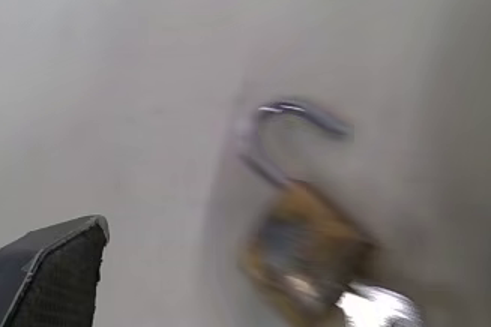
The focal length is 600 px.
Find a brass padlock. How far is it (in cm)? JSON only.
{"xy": [308, 252], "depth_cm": 10.8}
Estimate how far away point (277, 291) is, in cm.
11.1
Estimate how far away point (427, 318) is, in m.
0.097
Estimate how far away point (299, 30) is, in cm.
12.8
